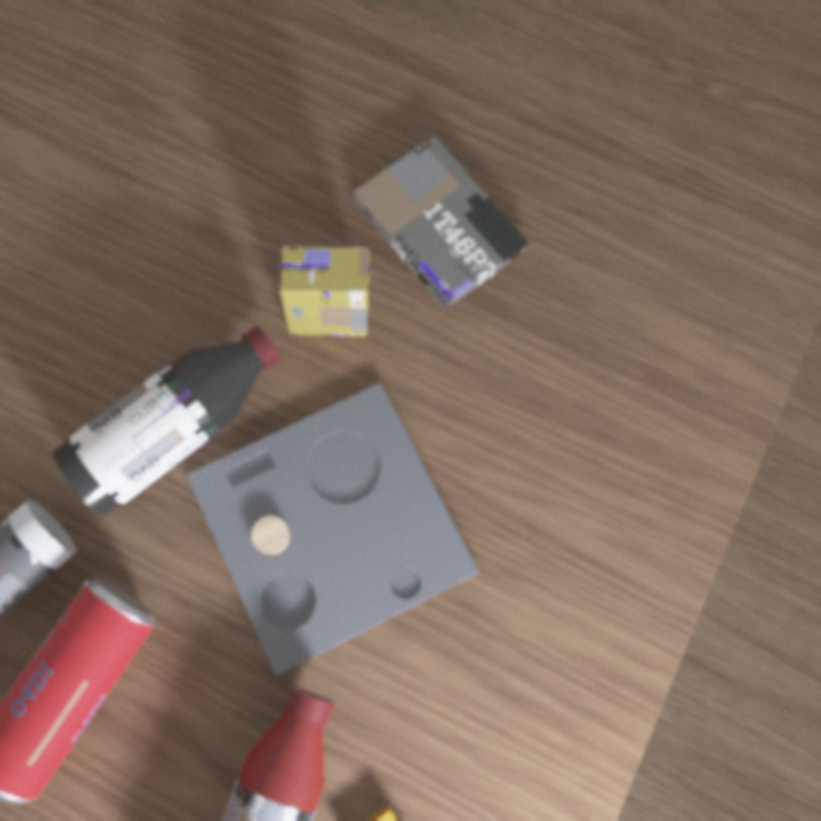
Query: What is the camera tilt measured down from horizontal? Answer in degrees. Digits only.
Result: 76
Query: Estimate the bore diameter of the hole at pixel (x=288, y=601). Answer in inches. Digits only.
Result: 1.5
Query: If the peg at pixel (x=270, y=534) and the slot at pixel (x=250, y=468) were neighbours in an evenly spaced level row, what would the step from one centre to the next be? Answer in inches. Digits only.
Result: 2.0
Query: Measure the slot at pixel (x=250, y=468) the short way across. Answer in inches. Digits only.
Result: 0.6
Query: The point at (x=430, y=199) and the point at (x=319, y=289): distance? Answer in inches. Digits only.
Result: 5.7
